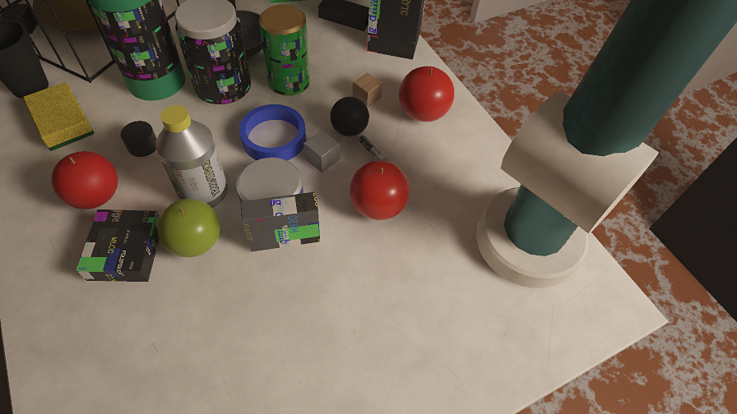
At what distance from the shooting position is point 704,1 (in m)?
0.382

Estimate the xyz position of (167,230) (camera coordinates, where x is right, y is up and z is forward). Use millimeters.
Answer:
(-231, -27, 589)

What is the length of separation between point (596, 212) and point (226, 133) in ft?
1.687

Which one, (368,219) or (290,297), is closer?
(290,297)

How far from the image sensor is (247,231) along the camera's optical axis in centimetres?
60.3

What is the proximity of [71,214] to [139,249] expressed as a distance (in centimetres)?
13.3

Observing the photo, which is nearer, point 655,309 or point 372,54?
point 655,309

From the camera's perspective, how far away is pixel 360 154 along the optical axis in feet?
2.437

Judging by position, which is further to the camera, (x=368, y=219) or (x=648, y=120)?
(x=368, y=219)

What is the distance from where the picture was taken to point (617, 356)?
4.522 ft

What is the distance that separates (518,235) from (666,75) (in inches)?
9.71

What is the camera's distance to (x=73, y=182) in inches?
24.26

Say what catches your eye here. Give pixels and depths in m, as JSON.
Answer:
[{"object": "bolt", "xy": [373, 149], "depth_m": 0.729}, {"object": "jar", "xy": [213, 50], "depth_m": 0.695}, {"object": "block", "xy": [322, 151], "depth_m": 0.696}]

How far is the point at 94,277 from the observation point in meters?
0.603

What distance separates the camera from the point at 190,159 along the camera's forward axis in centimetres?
59.3

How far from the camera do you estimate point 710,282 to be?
4.852 feet

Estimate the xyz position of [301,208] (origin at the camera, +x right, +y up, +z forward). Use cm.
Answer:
(-7.8, -0.1, 59.5)

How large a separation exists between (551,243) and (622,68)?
0.746 feet
